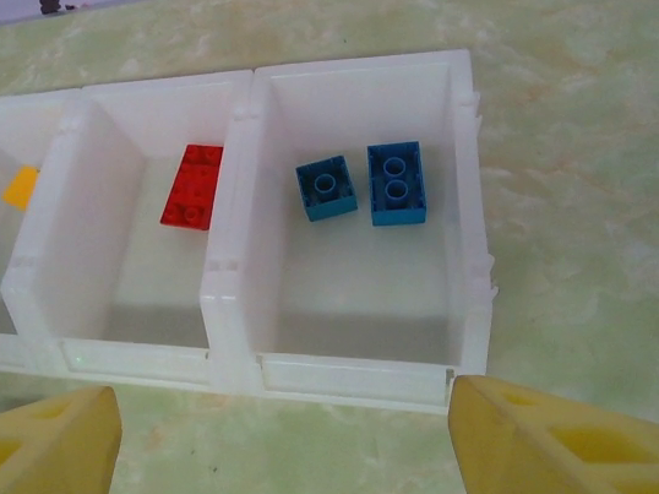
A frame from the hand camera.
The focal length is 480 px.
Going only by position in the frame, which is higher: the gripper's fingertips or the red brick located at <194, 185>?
The red brick located at <194, 185>.
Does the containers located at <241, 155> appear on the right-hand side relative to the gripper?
No.
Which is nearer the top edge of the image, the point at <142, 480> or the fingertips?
The fingertips.
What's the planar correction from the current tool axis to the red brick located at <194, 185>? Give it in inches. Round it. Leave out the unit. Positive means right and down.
-2, 2
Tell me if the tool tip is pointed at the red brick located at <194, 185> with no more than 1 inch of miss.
No.
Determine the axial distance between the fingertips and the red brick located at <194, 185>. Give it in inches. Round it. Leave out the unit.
9
